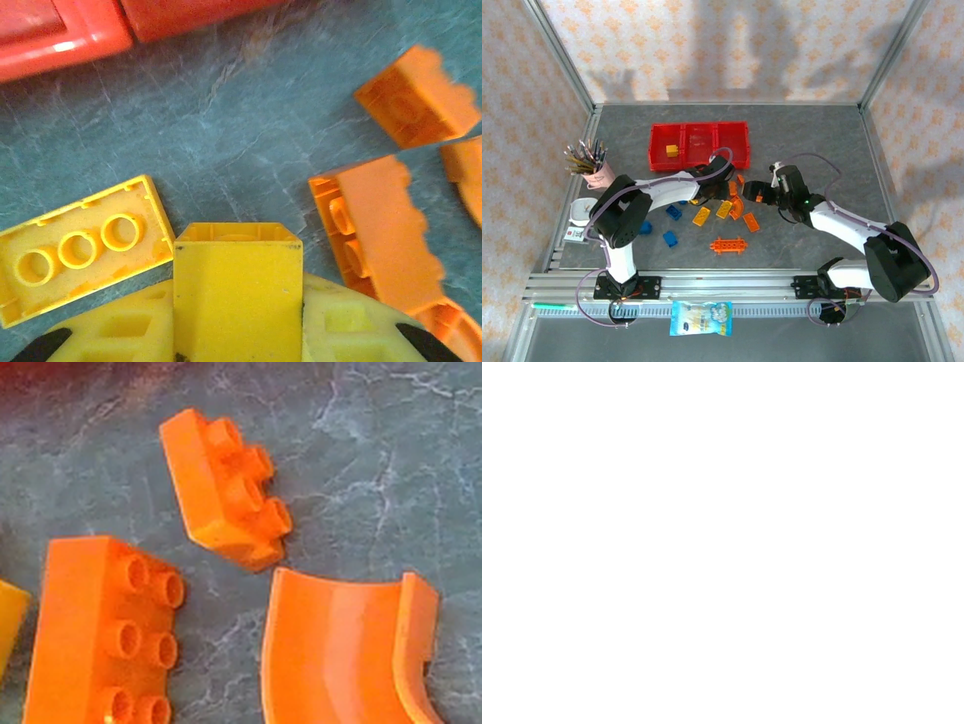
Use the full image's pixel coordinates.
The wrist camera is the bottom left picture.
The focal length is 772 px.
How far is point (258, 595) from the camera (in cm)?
19.4
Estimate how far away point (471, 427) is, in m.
0.173
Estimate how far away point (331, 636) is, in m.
0.167
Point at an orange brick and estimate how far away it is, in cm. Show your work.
Pixel: (107, 638)
Edges: (37, 628), (177, 649)
Size in the image = √((177 − 37)² + (649 − 628)²) = 142 px
True size ≈ 3.6 cm
Depth = focal length × true size ÷ size in the image = 772 × 3.6 ÷ 142 = 19.6 cm
